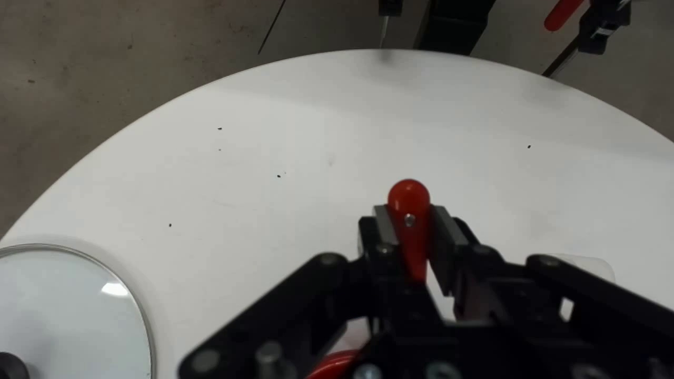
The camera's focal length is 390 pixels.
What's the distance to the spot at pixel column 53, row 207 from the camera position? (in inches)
15.4 in.
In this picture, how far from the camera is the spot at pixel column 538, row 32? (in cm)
124.3 cm.
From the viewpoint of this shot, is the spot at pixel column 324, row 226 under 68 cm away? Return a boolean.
True
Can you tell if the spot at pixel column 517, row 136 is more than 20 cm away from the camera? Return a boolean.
True
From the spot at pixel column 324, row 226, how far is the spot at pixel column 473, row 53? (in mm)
1072 mm.
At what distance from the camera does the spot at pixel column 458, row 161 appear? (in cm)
39.5 cm.
